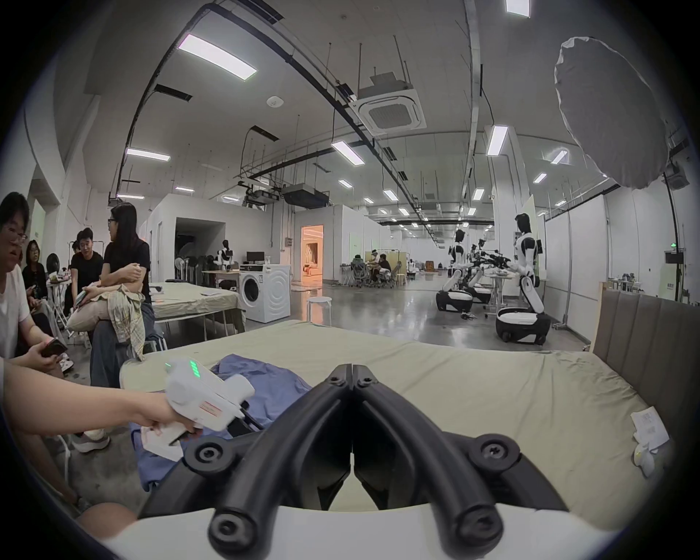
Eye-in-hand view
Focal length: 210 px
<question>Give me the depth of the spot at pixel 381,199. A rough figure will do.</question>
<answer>Estimated at 892 cm.</answer>
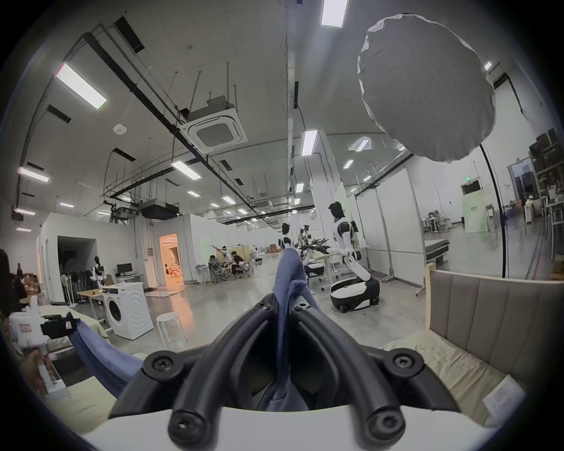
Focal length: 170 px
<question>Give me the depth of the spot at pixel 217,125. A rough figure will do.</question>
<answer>Estimated at 246 cm.</answer>
